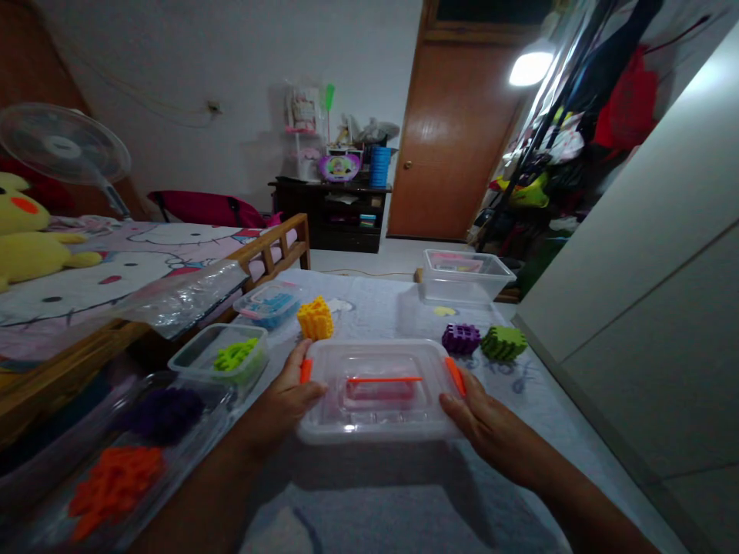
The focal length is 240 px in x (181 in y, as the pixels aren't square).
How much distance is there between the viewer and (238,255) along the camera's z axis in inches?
25.42

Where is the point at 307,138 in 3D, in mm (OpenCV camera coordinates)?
(-470, -1406, 1783)

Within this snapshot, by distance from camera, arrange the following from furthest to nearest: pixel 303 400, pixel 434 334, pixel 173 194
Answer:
1. pixel 173 194
2. pixel 434 334
3. pixel 303 400

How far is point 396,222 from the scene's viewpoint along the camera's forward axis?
8.854ft

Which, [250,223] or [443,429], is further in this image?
[250,223]

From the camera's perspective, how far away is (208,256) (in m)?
0.936

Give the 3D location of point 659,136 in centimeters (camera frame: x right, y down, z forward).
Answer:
(82.3, -53.1, 68.3)

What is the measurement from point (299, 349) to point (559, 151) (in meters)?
1.881

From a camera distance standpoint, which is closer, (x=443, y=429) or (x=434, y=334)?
(x=443, y=429)

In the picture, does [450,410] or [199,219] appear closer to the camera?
[450,410]

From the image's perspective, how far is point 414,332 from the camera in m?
0.506

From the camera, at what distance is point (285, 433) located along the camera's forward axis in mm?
219

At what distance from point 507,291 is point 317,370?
5.612ft

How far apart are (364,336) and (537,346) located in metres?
1.085

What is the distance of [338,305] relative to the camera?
1.894 feet

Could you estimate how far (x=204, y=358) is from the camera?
16.36 inches

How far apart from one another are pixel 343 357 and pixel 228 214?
4.133 feet

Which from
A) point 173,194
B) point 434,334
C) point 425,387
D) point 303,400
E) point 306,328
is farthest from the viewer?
point 173,194

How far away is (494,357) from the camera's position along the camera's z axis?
45.5 centimetres

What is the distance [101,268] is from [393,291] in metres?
1.011

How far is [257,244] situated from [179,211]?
2.888ft

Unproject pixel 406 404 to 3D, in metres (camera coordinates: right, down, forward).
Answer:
(0.041, 0.187, 0.271)

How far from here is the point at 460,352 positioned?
463 mm
